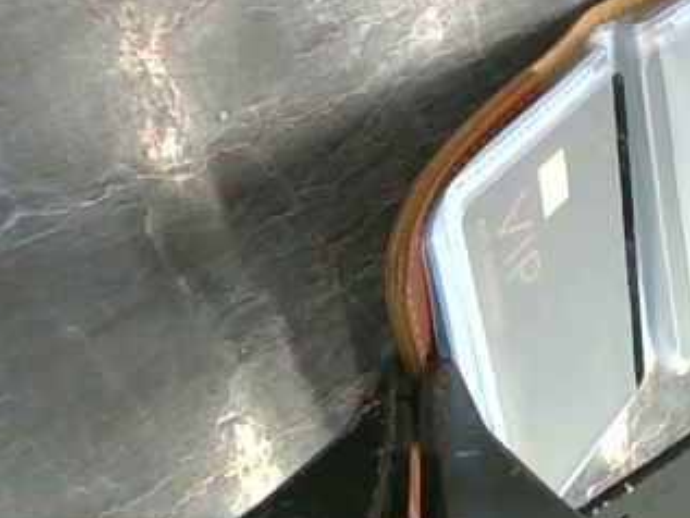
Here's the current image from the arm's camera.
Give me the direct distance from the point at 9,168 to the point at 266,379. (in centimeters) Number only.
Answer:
5.9
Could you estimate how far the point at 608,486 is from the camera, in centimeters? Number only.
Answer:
23.4
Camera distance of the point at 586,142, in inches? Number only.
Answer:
6.2
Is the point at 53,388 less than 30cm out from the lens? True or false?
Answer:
True
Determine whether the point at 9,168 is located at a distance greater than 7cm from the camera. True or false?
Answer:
True
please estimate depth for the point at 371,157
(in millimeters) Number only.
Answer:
154
